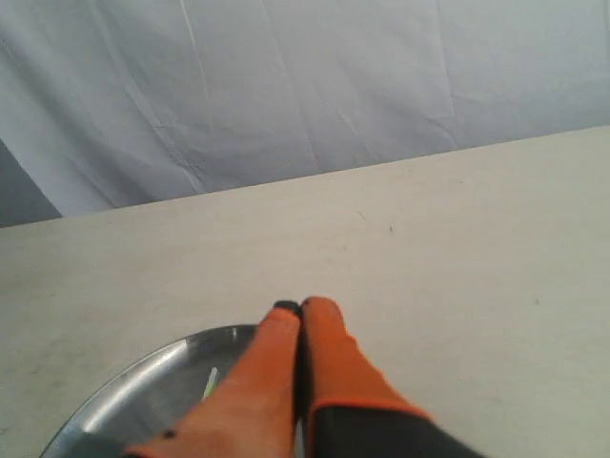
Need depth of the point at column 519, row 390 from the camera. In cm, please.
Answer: 31.7 cm
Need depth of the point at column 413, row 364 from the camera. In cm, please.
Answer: 36.0 cm
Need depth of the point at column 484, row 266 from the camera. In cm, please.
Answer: 42.7 cm
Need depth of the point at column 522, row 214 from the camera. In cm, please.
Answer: 47.6 cm
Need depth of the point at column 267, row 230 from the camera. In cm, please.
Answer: 60.1 cm
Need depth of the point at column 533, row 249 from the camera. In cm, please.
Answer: 42.8 cm
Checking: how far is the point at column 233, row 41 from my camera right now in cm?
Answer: 73.2 cm
